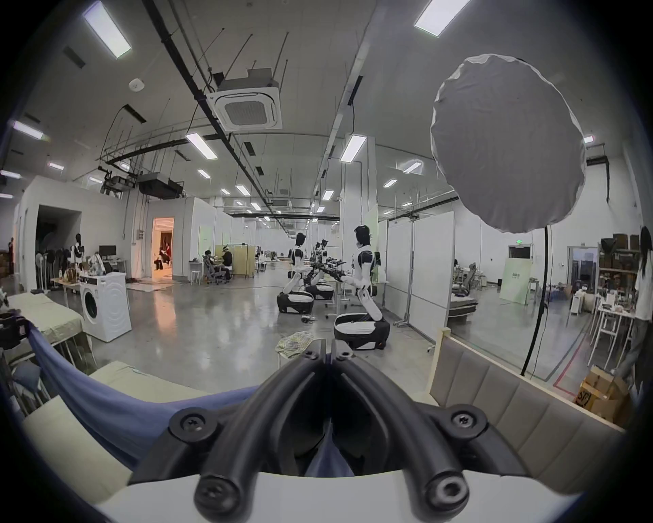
Depth estimate for the surface at <389, 118>, please. Round it. Tell me briefly.
Answer: I'd say 4.5 m.
Where along the depth axis is the surface at <303, 113>, counting from the camera? Round it. Tell me briefly.
Answer: I'd estimate 4.5 m.
Depth estimate for the surface at <381, 225>, please. Round it. Tell me briefly.
Answer: About 4.4 m from the camera.
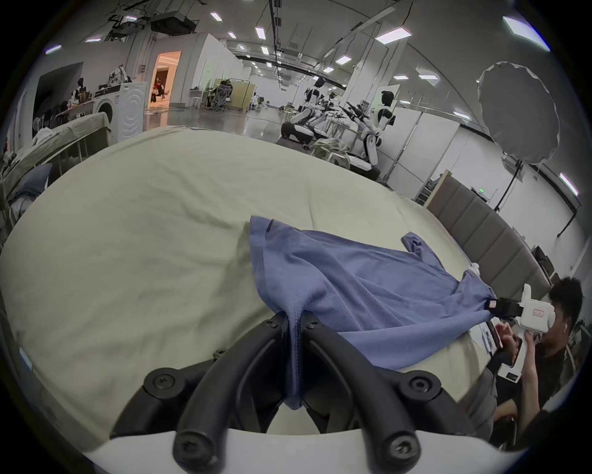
Depth estimate for the surface at <243, 321>, please. Round it. Tell me briefly.
Answer: I'd say 0.2 m.
Where along the depth axis is the surface at <398, 161>, counting from the camera? Round it. Tell me briefly.
Answer: I'd estimate 3.0 m.
Depth estimate for the surface at <379, 259>, please. Round it. Tell me briefly.
Answer: About 0.3 m from the camera.
